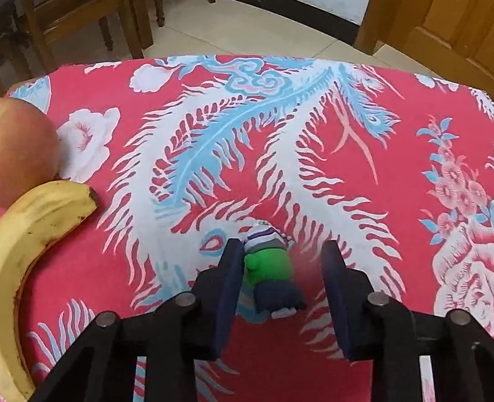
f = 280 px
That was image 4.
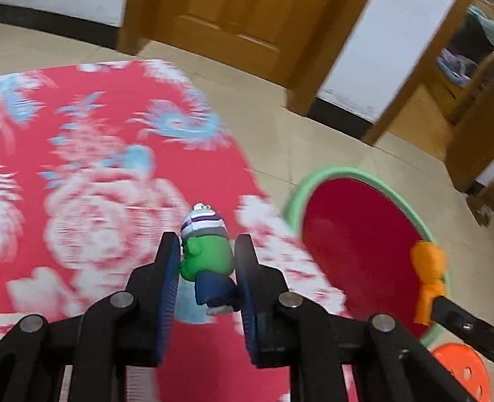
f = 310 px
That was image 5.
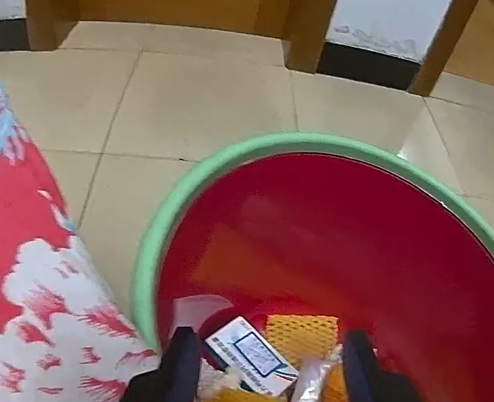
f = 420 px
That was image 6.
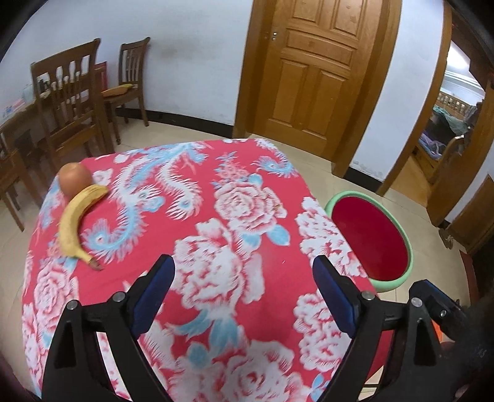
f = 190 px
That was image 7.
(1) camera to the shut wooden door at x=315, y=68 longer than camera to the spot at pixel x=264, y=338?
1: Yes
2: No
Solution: 1
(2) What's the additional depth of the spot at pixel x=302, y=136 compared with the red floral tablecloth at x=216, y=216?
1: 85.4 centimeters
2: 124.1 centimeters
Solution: 2
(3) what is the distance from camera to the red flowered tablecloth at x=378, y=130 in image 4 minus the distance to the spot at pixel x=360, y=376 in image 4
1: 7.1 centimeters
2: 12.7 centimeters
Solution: 1
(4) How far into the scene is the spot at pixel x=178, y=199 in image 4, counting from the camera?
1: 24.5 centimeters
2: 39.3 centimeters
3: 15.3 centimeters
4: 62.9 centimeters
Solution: 3
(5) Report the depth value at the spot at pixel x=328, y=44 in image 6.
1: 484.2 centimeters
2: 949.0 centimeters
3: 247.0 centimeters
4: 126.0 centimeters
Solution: 4
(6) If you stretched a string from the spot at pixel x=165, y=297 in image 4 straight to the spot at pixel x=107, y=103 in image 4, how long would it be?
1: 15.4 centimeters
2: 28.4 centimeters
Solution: 1
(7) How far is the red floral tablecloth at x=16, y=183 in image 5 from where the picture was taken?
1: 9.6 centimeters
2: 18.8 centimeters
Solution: 2
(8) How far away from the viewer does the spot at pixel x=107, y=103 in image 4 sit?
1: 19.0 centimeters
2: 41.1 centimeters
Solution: 1
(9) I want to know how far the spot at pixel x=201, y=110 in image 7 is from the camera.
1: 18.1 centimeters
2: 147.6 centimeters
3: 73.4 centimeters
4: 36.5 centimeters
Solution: 2
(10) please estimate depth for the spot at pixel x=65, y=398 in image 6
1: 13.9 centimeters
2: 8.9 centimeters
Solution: 1
